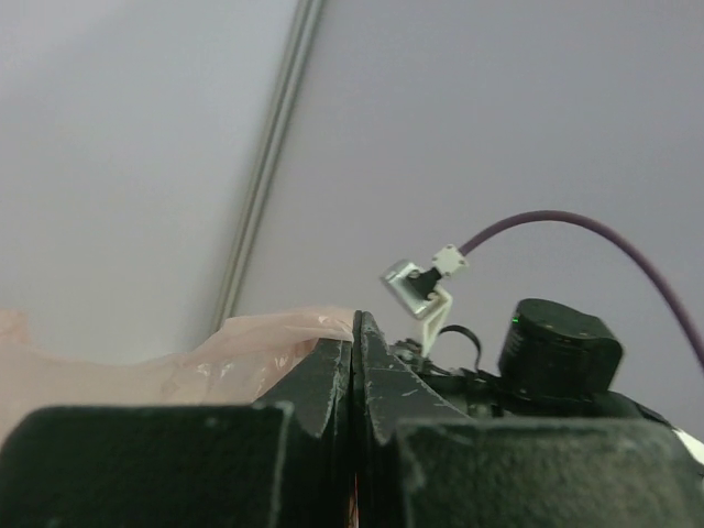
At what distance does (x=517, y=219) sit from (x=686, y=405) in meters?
0.355

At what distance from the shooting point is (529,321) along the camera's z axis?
30.8cm

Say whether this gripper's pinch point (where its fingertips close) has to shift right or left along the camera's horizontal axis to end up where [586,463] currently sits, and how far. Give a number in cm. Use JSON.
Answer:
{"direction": "right", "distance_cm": 1.6}

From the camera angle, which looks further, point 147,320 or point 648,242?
point 147,320

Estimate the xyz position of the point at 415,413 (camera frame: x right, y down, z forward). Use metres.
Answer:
(0.011, 0.025, 0.079)

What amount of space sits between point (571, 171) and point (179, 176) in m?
0.568

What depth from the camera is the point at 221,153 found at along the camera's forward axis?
2.529 feet

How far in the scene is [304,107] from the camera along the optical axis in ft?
2.668

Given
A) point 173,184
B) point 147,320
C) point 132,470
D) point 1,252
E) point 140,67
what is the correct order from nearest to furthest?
point 132,470 → point 1,252 → point 140,67 → point 173,184 → point 147,320

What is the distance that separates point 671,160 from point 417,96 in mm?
358

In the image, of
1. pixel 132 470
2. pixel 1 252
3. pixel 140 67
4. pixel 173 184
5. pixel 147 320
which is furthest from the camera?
pixel 147 320

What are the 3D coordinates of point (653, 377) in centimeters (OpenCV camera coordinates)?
(43.2, 16.3, 67.3)

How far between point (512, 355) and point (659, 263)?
450mm

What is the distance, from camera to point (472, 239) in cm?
70.3

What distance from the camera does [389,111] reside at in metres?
0.752

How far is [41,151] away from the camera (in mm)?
515

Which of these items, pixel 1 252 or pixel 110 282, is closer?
pixel 1 252

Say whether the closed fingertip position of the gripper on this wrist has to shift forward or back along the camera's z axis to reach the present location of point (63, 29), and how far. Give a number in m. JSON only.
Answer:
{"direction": "forward", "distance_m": 0.333}

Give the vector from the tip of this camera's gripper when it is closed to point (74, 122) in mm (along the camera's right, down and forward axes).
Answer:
(-315, -179, 385)

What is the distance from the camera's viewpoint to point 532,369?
1.014 ft

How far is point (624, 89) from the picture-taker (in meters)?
0.617

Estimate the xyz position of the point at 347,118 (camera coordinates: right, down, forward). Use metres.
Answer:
(-0.008, -0.241, 0.785)

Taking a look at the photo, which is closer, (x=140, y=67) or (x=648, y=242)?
(x=140, y=67)

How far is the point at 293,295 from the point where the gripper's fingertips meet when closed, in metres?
0.766

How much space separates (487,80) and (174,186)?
0.487 m

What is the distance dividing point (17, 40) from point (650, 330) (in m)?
0.831

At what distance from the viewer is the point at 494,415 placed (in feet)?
1.071
